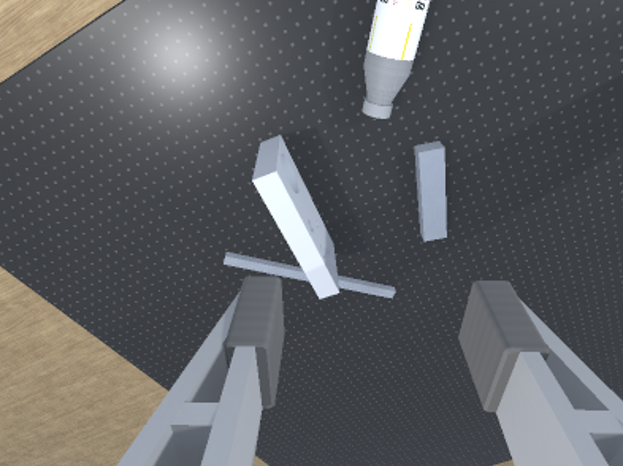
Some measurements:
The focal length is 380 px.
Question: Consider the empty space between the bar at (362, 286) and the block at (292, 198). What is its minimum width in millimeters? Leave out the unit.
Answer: 35

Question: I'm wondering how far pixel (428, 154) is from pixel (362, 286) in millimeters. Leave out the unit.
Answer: 221

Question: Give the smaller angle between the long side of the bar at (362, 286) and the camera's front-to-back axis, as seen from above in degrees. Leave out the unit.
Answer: 71

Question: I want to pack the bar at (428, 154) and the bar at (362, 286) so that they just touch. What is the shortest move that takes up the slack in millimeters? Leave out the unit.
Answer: 103

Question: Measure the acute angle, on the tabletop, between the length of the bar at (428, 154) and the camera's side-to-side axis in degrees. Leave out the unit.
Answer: 78

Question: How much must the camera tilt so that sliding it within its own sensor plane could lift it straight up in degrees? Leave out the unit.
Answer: 54

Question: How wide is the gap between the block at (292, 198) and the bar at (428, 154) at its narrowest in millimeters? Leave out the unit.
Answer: 119

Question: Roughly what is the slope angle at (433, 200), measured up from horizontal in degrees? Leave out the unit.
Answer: 0

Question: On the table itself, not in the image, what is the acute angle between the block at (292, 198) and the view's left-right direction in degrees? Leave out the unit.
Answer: 67

